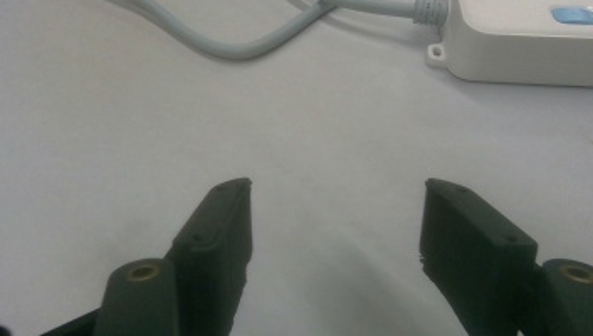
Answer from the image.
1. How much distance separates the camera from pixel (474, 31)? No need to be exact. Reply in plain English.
The distance between the lens and pixel (474, 31) is 16 centimetres.
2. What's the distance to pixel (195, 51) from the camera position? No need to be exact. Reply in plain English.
Relative to the camera, pixel (195, 51) sits at a depth of 20 centimetres.
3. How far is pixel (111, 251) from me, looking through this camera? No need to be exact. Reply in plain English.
The camera depth at pixel (111, 251) is 14 centimetres.
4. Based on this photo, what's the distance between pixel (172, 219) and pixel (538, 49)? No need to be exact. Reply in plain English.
From pixel (172, 219) to pixel (538, 49) it is 17 centimetres.
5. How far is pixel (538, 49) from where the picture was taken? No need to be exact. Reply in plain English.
Pixel (538, 49) appears at a camera distance of 16 centimetres.
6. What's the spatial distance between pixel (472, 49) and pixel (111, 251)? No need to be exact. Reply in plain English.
The distance separating pixel (472, 49) and pixel (111, 251) is roughly 18 centimetres.
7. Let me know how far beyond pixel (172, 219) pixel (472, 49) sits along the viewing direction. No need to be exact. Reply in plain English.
In this image, pixel (472, 49) is behind pixel (172, 219) by roughly 2 centimetres.
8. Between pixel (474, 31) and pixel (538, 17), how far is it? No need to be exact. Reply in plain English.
A straight line from pixel (538, 17) to pixel (474, 31) would be 3 centimetres long.
